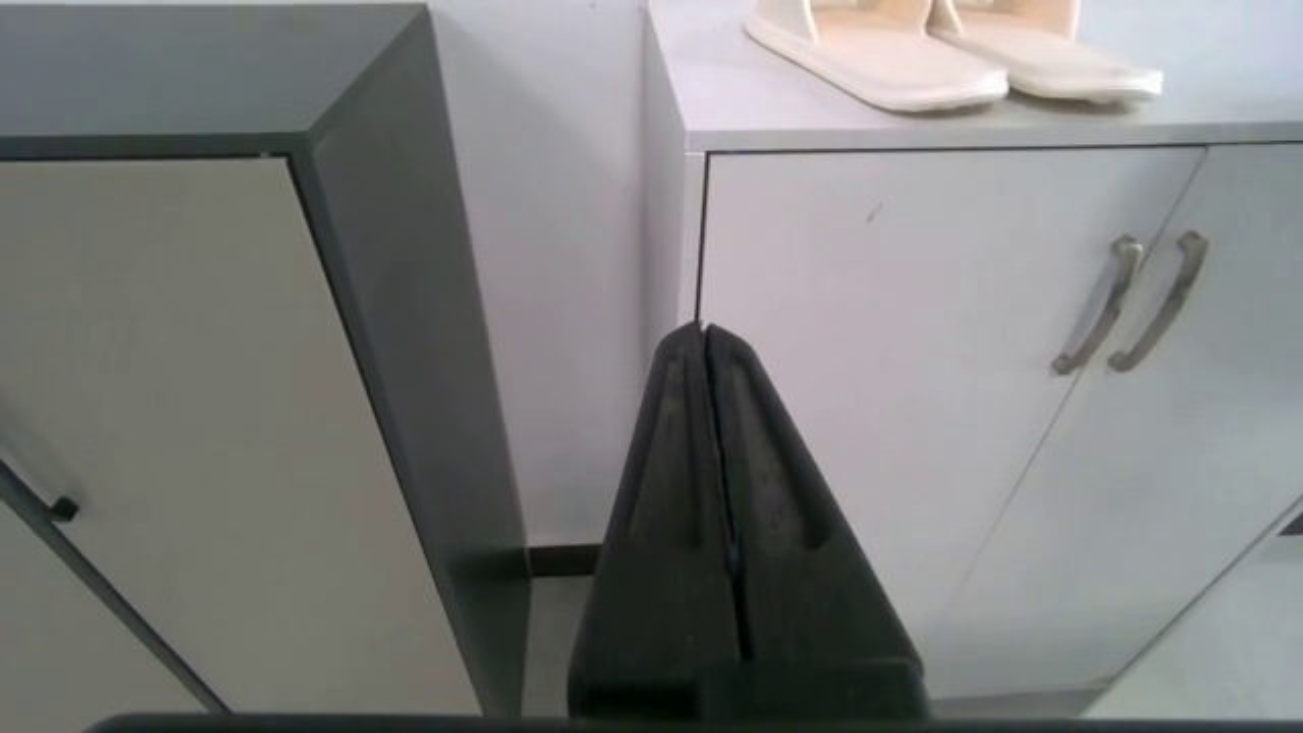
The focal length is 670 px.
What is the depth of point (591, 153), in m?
0.509
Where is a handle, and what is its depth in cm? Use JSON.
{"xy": [1192, 245], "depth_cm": 31.3}
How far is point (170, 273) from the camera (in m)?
0.299
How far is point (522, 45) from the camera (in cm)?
45.3
